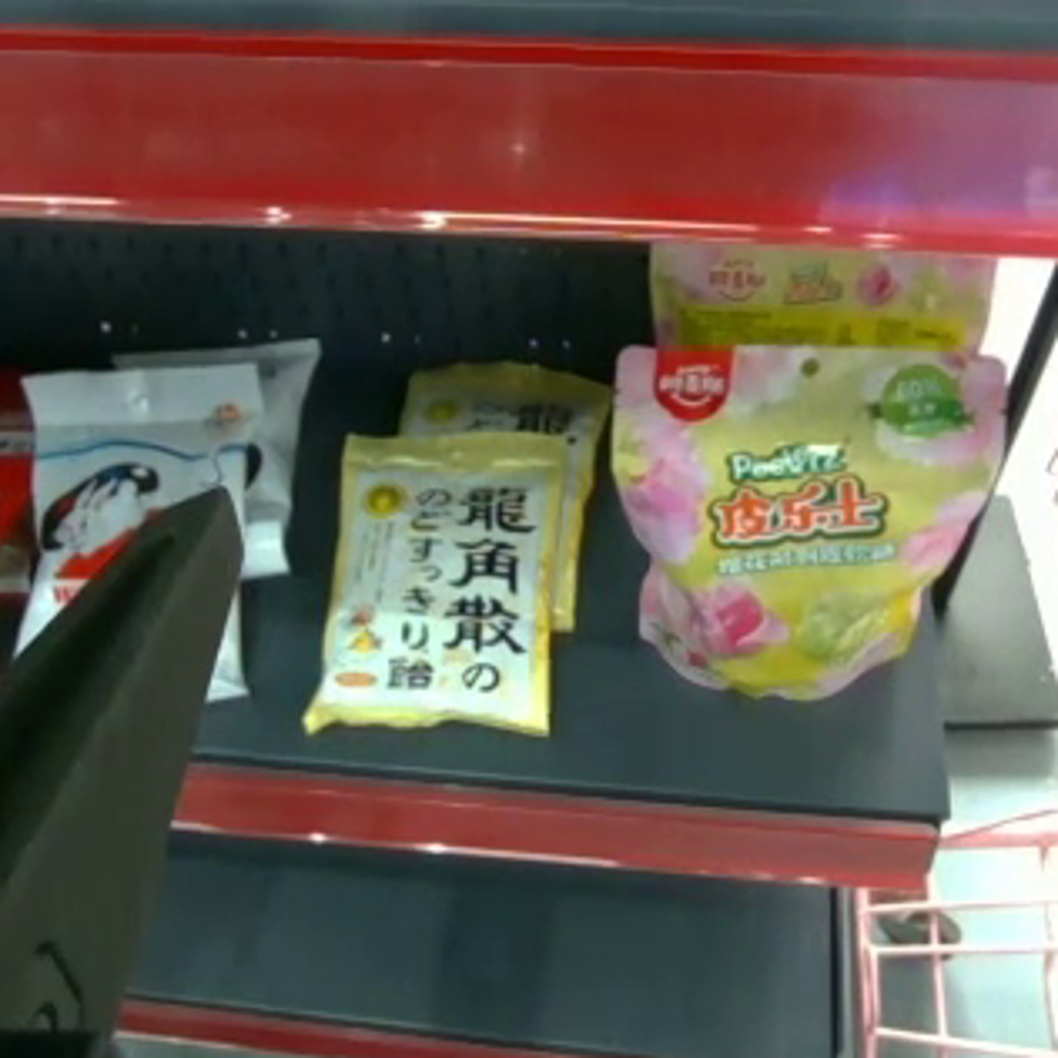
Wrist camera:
> Which half of the picture would contain the white bag at (x=142, y=430), left or right, after a flip that keeps the top and bottom edges where they are?
Options: left | right
right
> On which side should I place a label so it stays clear of the white bag at (x=142, y=430), left or right?
Options: right | left
right
